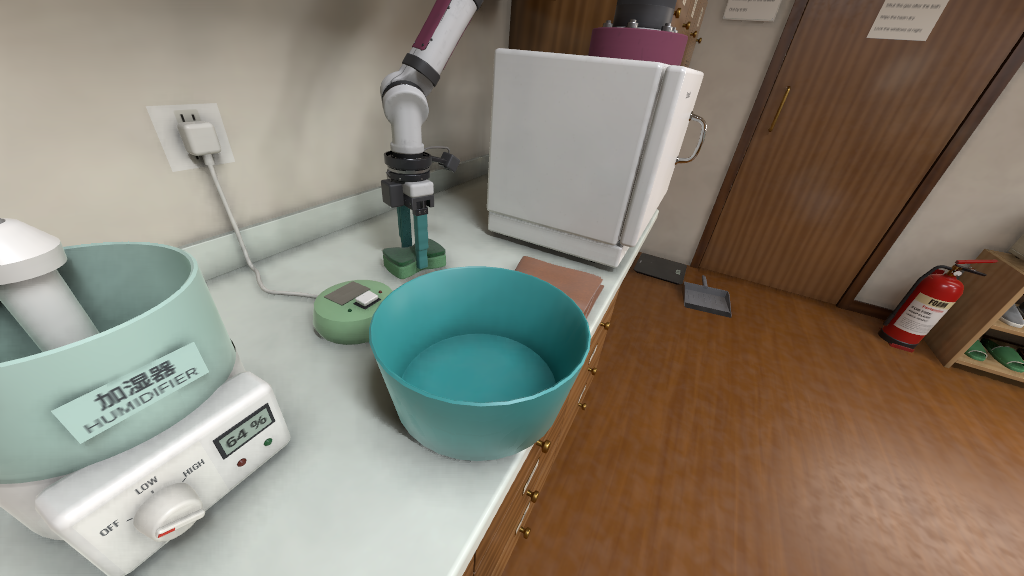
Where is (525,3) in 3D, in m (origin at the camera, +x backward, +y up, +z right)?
(-1.018, 0.801, 0.038)

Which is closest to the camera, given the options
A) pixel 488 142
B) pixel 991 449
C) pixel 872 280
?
pixel 488 142

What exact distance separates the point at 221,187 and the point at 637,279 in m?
2.09

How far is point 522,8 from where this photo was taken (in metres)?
1.03

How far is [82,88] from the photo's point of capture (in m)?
0.40

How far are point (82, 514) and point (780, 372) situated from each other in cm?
204.8

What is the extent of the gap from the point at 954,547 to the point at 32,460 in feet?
6.22

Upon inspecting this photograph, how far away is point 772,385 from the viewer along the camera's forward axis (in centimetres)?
155.1

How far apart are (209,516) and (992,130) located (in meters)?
2.85

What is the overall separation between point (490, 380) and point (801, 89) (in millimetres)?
2320

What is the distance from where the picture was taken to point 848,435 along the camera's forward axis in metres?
1.36

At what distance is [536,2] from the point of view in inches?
39.53

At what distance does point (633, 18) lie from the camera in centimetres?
61.4

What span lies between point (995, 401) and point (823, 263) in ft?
2.88

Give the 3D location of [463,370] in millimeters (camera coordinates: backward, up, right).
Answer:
(-438, -100, -59)

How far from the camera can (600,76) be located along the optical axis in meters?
0.54

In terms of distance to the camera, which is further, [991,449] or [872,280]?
[872,280]

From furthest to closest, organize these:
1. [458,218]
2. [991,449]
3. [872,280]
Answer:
[872,280], [991,449], [458,218]

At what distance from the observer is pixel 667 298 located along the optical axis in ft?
6.83

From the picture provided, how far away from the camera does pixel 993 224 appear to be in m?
1.72

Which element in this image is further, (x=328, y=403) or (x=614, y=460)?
(x=614, y=460)

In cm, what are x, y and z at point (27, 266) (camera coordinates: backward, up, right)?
(-24.5, 1.5, -32.8)
